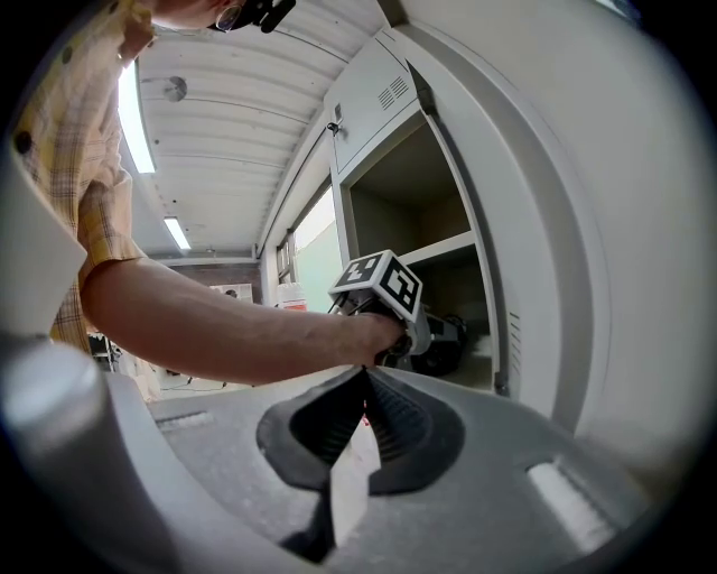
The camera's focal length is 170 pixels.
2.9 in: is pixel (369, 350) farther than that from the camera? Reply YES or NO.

YES.

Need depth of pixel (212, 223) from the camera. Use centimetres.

Approx. 258.0 cm.

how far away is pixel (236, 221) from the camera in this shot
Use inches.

Approx. 110.7 in.

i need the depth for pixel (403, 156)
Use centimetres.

Approx. 30.6 cm.

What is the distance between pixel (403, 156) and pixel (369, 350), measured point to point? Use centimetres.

Approx. 37.9 cm.

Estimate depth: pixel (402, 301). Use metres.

Approx. 0.170 m.

